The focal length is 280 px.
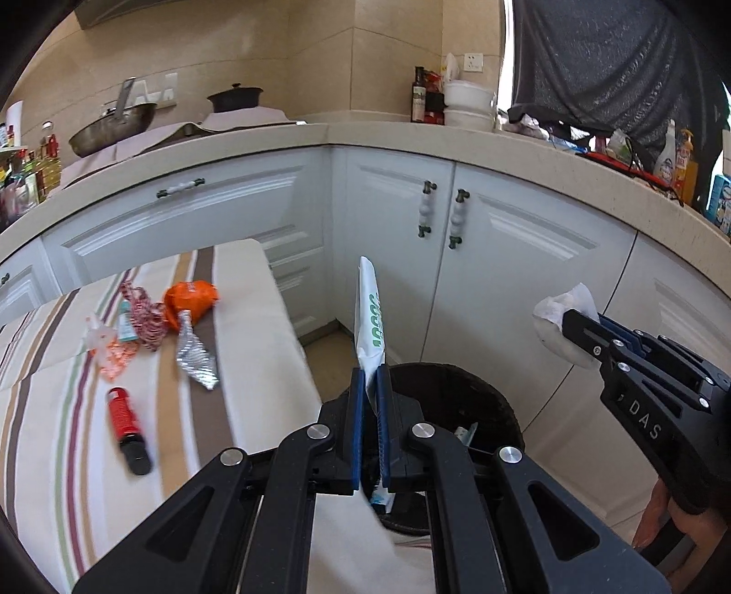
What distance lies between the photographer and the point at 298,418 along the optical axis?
0.169 m

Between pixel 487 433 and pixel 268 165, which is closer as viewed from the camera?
pixel 487 433

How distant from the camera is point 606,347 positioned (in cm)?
10.7

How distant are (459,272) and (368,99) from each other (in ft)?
2.170

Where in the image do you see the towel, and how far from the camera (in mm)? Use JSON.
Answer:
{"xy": [550, 310], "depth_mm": 151}

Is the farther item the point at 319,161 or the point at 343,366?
the point at 343,366

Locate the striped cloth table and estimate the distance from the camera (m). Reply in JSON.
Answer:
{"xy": [256, 320], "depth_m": 0.249}

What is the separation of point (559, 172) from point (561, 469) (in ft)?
2.045

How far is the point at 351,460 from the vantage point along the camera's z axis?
0.069 meters

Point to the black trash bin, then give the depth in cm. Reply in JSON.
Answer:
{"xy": [498, 402], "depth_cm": 37.8}

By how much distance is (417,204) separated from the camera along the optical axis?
557 mm

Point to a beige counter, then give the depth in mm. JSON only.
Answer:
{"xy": [411, 133], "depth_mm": 461}

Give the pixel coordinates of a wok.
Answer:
(112, 128)

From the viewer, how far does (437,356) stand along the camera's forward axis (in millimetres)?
694

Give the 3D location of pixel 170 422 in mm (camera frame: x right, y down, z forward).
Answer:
(-142, 83, 150)

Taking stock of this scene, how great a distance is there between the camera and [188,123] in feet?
1.462

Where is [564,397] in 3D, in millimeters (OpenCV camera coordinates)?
(381, 177, 431)

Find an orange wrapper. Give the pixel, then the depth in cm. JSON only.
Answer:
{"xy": [190, 299], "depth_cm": 22.1}

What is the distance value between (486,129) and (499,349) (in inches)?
28.34

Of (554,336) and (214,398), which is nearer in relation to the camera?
(554,336)

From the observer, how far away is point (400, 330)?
0.774m

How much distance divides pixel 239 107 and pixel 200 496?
980 mm

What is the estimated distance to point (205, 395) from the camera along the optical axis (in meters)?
0.174
